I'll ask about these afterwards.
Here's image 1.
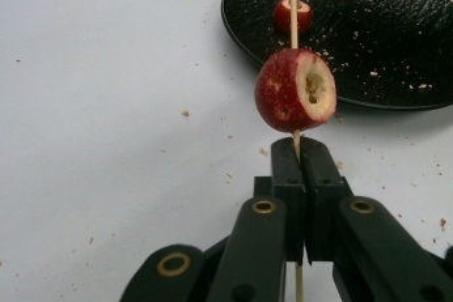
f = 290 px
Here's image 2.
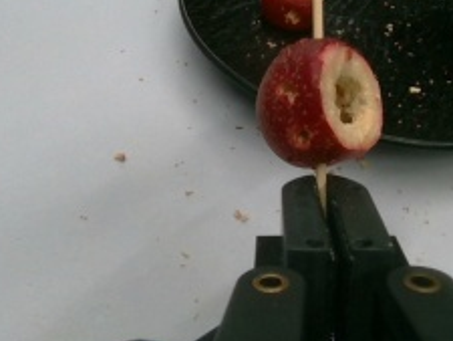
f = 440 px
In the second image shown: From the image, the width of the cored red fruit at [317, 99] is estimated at 25 mm.
